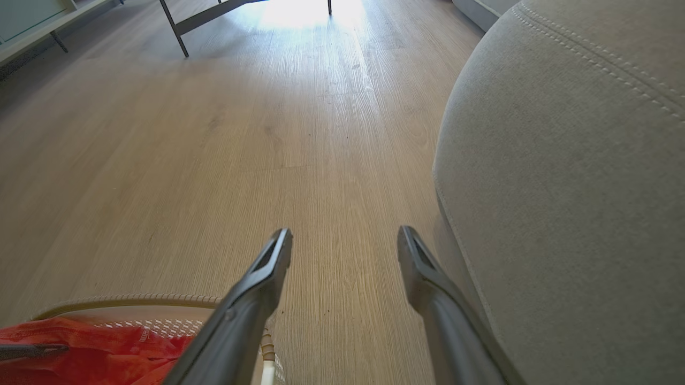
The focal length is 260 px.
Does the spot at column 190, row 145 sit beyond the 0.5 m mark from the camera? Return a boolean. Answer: True
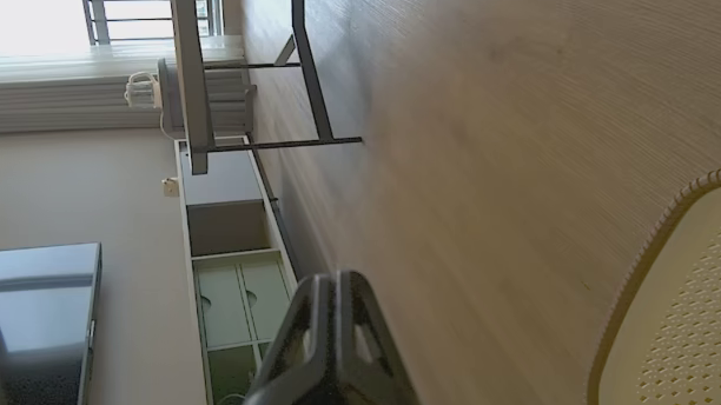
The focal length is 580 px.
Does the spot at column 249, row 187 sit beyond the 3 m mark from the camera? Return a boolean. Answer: False
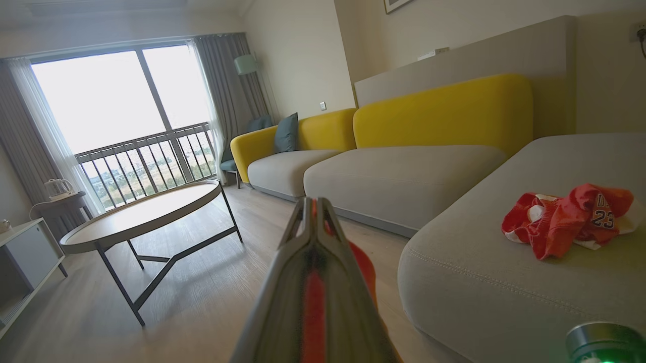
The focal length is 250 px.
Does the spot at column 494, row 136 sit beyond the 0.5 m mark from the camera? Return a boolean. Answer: True
